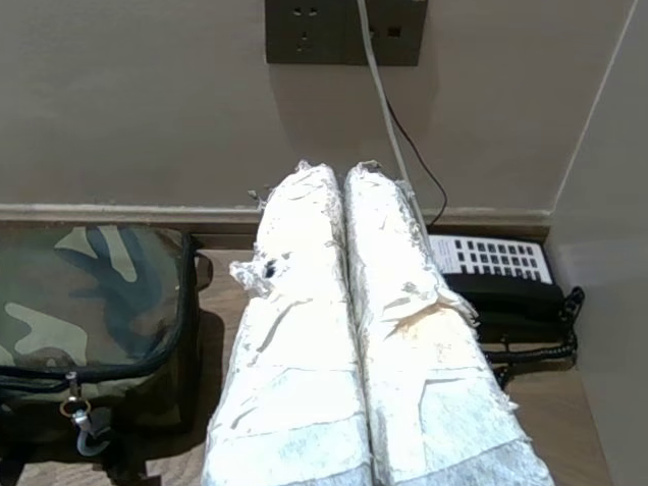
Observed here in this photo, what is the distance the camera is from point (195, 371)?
2.623 ft

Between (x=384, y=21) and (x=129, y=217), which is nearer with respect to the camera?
(x=384, y=21)

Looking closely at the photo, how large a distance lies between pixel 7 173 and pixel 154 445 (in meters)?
0.43

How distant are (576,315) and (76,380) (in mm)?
628

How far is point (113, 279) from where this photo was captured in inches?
28.79

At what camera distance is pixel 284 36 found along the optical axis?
745 millimetres

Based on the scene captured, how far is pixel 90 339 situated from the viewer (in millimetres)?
683

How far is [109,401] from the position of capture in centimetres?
67.8

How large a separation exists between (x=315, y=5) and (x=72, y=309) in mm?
424

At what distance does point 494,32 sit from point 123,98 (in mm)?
452

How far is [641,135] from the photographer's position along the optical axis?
729 mm

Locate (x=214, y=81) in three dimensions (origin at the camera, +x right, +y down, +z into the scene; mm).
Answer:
(-135, -198, 795)

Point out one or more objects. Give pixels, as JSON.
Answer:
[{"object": "ring", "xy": [73, 409]}]

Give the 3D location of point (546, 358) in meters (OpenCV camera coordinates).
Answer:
(0.286, 0.149, 0.872)

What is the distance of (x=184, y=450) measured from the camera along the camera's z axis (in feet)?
2.58

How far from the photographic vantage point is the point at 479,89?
81.8 centimetres
